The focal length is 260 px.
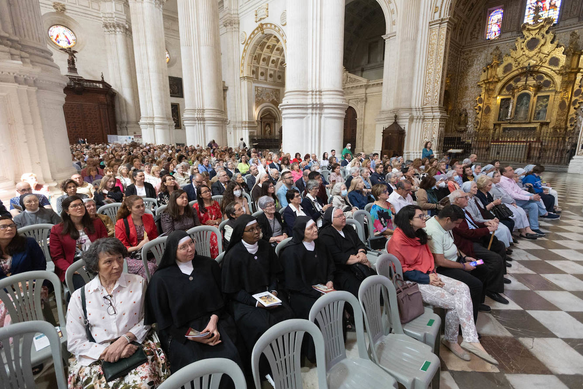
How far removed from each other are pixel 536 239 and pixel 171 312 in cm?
641

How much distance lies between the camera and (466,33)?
53.5 feet

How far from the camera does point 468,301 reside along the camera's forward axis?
2.44 m

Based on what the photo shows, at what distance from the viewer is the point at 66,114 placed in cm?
1774

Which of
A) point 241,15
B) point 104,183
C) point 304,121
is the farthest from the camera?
point 241,15

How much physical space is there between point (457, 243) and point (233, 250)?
2.67 metres

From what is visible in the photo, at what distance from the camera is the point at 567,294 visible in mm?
3307

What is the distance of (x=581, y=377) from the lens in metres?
2.18

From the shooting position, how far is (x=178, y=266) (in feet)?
6.87

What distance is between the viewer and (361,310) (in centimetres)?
182

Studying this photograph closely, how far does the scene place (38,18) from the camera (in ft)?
16.6

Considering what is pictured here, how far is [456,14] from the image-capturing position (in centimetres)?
1324

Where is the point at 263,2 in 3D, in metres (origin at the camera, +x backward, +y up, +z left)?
(-16.45, 11.91, 1.75)

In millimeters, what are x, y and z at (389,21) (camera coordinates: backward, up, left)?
(-13131, 8602, -4914)

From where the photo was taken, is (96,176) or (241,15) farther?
(241,15)

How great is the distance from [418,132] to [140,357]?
46.2 ft

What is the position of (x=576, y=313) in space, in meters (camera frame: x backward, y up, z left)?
(-2.97, -1.35, -3.25)

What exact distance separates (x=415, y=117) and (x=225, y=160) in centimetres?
955

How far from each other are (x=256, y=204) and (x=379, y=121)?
11.4 m

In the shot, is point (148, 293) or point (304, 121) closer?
point (148, 293)

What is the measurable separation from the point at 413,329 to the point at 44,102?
7122 mm

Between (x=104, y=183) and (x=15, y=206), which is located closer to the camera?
(x=15, y=206)

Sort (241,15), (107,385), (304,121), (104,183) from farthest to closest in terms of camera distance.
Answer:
(241,15), (304,121), (104,183), (107,385)
